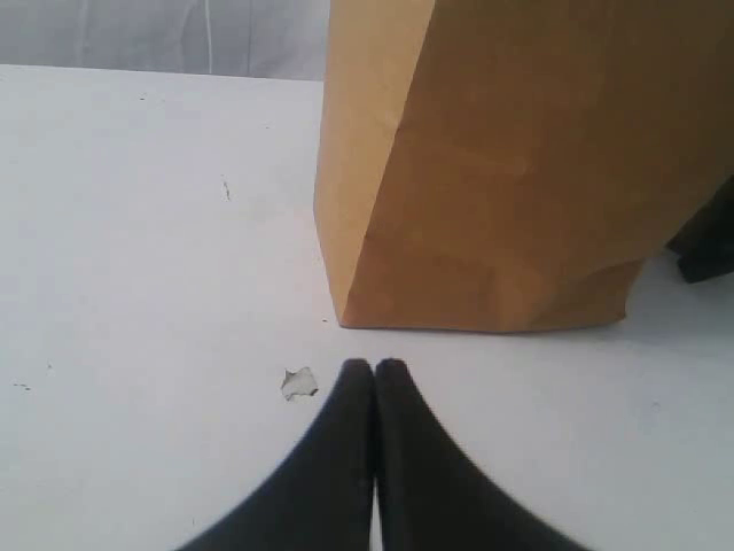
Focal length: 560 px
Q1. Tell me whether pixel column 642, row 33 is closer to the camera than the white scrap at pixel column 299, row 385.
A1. yep

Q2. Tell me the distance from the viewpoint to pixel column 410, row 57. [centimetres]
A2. 23.7 cm, roughly.

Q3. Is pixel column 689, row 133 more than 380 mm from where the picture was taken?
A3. nope

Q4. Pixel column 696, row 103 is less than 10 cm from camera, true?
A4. nope

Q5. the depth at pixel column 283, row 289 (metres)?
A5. I'd estimate 0.374 m.

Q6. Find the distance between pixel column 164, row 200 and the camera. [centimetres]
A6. Depth: 43.6 cm.

